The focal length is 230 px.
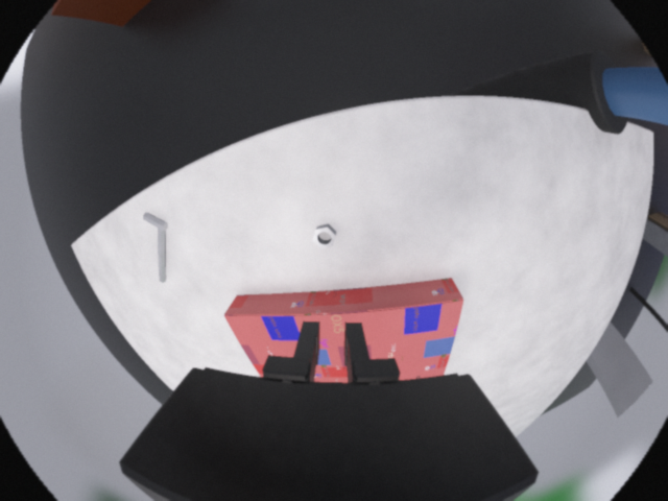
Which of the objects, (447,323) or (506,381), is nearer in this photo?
(447,323)

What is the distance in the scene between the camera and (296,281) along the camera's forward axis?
0.675 feet

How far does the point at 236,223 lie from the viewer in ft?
0.607

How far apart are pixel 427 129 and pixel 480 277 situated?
0.460 feet

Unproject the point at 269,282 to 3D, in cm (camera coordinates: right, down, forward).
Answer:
(-6.0, 3.0, 20.9)

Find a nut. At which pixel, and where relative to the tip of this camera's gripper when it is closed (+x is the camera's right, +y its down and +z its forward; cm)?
[320,240], offset (-0.9, -6.1, 4.3)

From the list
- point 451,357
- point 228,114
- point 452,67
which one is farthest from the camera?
point 228,114

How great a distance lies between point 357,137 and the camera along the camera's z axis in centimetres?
14.7

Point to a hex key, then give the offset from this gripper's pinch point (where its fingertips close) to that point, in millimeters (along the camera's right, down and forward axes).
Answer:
[161,242], offset (-177, -61, 54)

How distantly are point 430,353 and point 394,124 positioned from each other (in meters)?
0.199

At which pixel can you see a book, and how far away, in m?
(384, 314), 0.174 m

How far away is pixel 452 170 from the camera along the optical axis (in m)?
0.150

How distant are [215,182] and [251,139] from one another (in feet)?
0.157

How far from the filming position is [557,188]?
0.454ft

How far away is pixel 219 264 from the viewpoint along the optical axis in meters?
0.206

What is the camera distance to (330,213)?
0.174 meters

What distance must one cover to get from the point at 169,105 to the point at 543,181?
56.09 inches

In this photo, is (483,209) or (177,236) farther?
(177,236)

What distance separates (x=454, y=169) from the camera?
14.9 centimetres

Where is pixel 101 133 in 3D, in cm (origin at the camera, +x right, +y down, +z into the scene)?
(-161.1, -81.5, 86.7)
